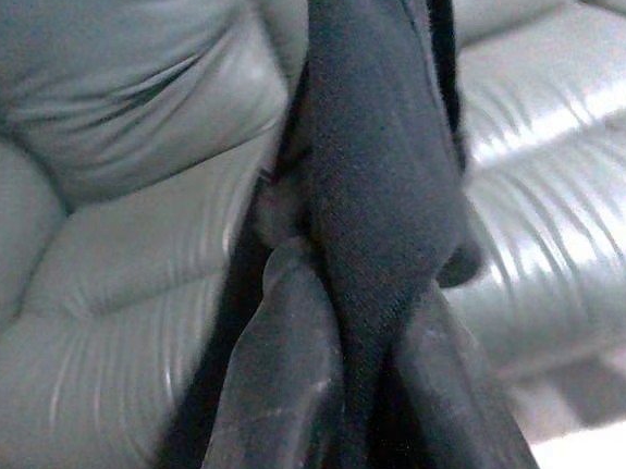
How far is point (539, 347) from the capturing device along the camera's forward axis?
0.474 metres

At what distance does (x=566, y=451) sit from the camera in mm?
711

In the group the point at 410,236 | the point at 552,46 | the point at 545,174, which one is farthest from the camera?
the point at 552,46

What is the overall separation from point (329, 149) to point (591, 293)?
0.474 m

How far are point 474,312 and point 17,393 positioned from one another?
591mm

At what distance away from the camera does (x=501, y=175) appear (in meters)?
0.562

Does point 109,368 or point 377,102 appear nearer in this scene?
point 377,102

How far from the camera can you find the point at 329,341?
6.0cm

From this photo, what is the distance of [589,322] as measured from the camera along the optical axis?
0.459m

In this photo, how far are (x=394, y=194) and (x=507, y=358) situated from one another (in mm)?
482

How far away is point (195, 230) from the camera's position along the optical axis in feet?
2.300

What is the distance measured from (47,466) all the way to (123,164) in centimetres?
50.8

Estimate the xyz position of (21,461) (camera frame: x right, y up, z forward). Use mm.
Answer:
(-370, -288, 557)

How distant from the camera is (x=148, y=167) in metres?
0.834

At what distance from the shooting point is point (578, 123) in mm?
582

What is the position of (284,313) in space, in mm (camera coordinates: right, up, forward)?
(-4, -11, 62)

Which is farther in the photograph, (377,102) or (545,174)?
(545,174)

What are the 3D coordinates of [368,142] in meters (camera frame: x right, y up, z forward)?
(0.009, 0.015, 0.073)

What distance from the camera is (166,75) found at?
0.782 metres

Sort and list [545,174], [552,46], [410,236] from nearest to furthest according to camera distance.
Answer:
[410,236] → [545,174] → [552,46]

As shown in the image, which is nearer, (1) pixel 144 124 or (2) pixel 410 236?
(2) pixel 410 236

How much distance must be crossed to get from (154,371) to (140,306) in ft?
0.427

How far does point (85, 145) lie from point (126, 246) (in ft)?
0.767
